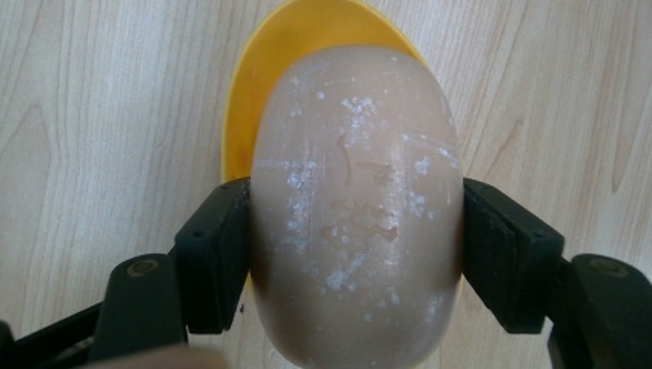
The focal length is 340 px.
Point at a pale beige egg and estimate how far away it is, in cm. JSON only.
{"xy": [359, 194], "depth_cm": 7.2}
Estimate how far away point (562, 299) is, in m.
0.065
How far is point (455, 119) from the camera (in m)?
0.158
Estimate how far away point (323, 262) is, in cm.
7.2
